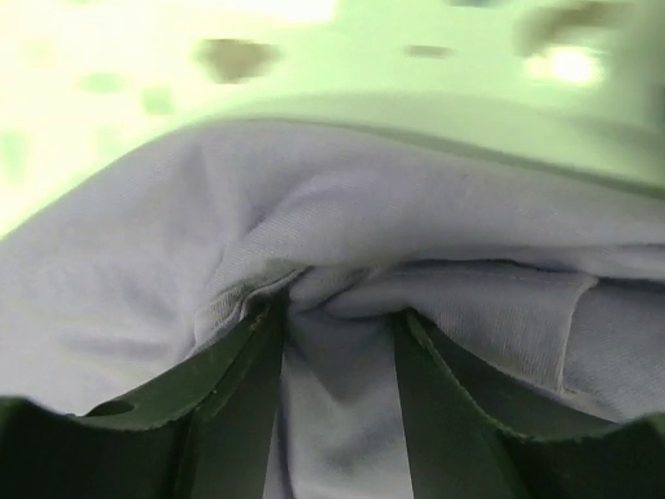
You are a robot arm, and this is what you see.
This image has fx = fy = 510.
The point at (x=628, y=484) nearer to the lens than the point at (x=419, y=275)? yes
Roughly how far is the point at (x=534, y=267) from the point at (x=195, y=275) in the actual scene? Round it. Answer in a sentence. From the point at (x=534, y=267) to the point at (x=195, y=275) it is 10 centimeters.
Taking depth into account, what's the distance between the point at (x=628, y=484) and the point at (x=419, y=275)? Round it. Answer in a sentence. Measured in 3D, the distance from the point at (x=628, y=484) to the point at (x=419, y=275) is 11 centimeters.
